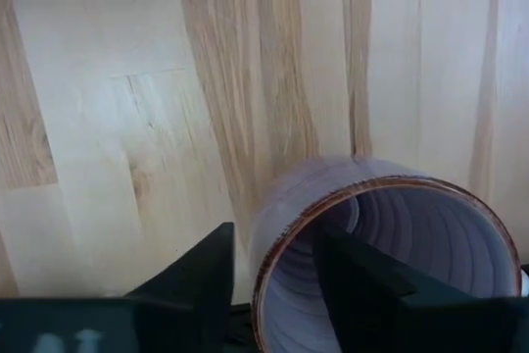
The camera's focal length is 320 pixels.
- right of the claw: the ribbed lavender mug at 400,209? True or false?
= True.
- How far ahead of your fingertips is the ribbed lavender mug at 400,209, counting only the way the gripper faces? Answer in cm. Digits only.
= 2.9
